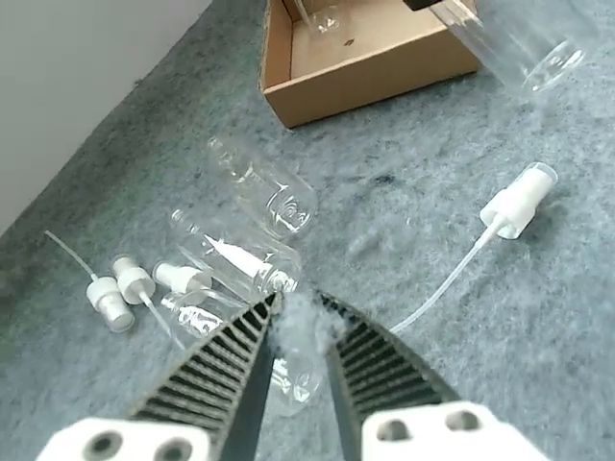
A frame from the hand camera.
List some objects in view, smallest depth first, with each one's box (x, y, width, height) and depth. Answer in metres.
white spray pump: [391, 162, 167, 171]; 0.222 m
brown cardboard box: [259, 0, 220, 128]; 0.285 m
white spray pump: [112, 255, 72, 94]; 0.309 m
white spray pump: [44, 230, 91, 102]; 0.313 m

